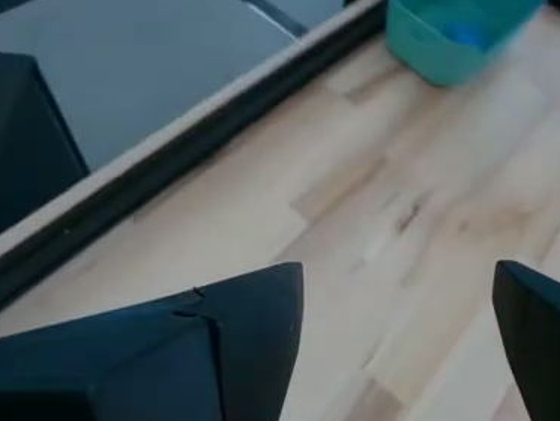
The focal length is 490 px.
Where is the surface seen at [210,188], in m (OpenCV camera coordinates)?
(-0.049, -0.016, 0.373)

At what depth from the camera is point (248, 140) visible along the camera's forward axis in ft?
1.308

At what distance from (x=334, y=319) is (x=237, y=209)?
107 millimetres

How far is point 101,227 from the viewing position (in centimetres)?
34.9

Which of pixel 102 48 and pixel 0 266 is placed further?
pixel 102 48

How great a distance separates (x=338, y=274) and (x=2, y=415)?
31.0 cm

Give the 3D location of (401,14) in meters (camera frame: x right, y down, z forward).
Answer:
(0.107, -0.173, 0.414)

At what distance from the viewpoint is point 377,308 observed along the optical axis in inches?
12.99

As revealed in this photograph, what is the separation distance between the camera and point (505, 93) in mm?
444

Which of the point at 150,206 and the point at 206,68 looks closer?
the point at 150,206

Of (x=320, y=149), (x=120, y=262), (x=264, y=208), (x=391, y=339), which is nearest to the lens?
(x=391, y=339)

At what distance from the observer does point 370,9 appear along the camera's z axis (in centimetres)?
46.8

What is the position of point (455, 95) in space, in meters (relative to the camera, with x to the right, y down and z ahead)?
(0.166, -0.109, 0.439)

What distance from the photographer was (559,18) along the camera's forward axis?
0.510m

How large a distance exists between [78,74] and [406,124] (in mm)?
1419

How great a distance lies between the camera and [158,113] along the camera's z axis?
152.2 centimetres

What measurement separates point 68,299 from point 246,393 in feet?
0.936

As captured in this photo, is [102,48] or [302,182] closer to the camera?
[302,182]

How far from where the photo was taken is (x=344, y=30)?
45.6cm

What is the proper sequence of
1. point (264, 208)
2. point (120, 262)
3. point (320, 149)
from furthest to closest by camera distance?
1. point (320, 149)
2. point (264, 208)
3. point (120, 262)

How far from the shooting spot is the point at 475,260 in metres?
0.350

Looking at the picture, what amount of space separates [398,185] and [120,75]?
4.608ft

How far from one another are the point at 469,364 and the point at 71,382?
318 mm
